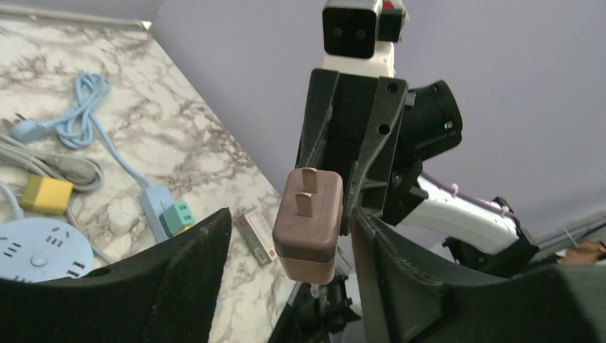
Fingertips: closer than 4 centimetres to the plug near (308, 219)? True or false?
true
